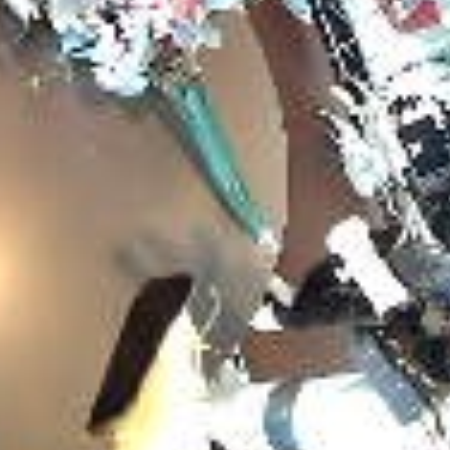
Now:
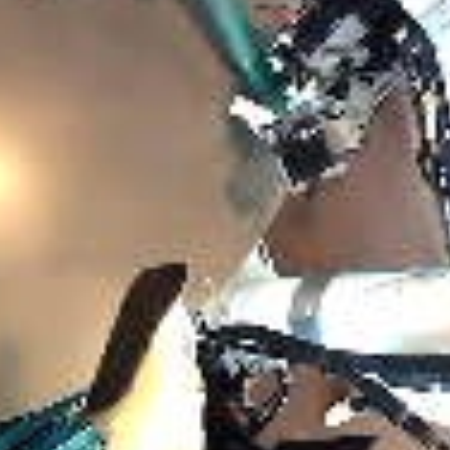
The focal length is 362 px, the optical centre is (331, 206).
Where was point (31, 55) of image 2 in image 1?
[32, 163]
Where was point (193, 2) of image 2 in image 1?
[179, 128]
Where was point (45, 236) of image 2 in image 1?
[34, 332]
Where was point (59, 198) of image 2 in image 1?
[50, 298]
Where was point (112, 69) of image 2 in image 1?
[104, 184]
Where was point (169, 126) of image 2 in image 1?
[153, 240]
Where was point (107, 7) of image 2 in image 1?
[101, 128]
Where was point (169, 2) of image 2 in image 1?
[157, 127]
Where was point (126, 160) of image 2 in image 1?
[113, 268]
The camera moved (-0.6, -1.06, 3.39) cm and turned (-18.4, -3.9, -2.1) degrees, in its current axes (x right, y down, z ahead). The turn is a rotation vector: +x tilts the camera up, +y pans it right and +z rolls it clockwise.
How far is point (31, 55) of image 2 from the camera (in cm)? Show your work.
Match in image 1: (32, 163)
Lens distortion: too large to triangulate
Depth by eye ≈ 23.0 cm
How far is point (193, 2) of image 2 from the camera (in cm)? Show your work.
Match in image 1: (179, 128)
Lens distortion: too large to triangulate
Depth by eye ≈ 37.0 cm
